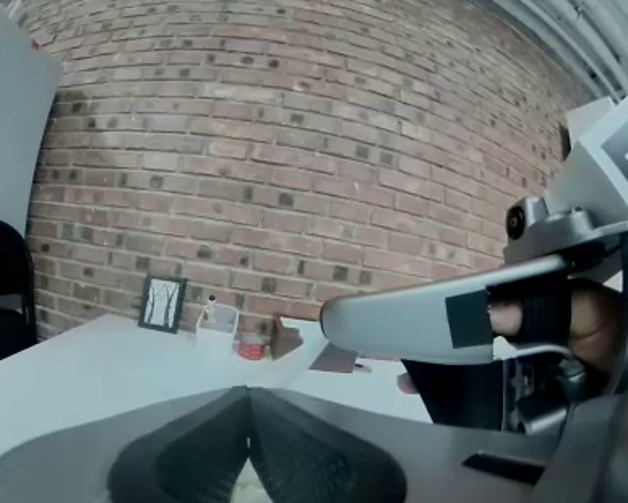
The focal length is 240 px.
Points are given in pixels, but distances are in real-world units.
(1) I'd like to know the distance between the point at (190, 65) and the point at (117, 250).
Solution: 60.1 cm
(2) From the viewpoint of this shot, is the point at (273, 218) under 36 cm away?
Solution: nope
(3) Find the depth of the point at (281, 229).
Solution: 65.2 cm
